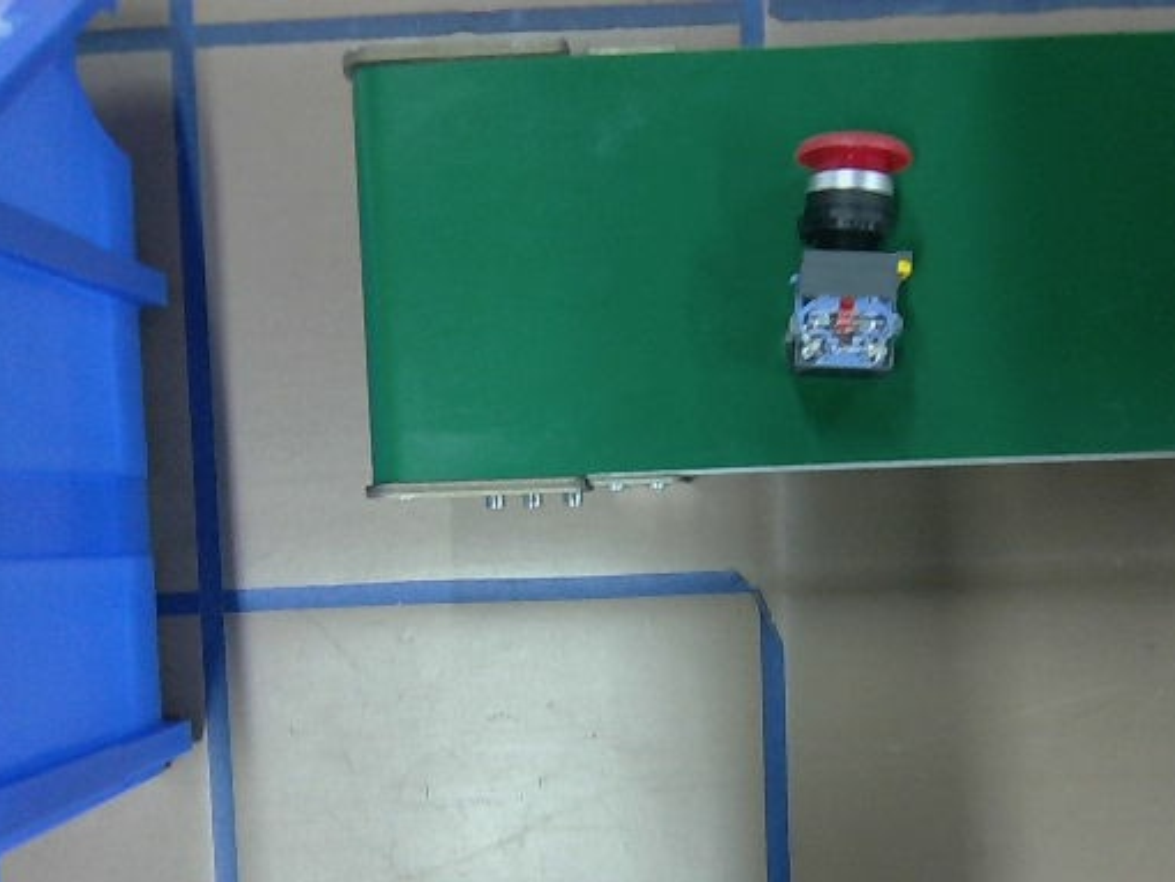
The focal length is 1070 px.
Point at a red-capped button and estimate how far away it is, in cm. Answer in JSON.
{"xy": [874, 150], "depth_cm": 37.4}
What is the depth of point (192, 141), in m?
0.450
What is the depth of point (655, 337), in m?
0.383
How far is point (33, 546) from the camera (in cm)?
37.2
